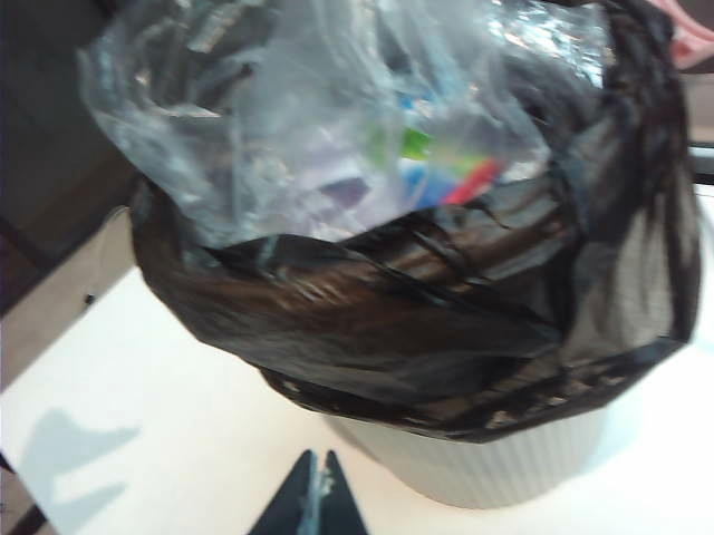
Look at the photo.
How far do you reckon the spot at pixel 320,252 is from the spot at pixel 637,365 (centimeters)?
Around 12.6 centimetres

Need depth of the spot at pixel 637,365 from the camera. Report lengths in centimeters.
Around 19.0 centimetres

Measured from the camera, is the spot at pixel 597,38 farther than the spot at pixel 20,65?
No

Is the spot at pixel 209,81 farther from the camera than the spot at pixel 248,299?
Yes

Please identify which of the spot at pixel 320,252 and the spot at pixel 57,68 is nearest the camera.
The spot at pixel 320,252

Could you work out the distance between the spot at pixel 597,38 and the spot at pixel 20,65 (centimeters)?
Around 298.2 centimetres

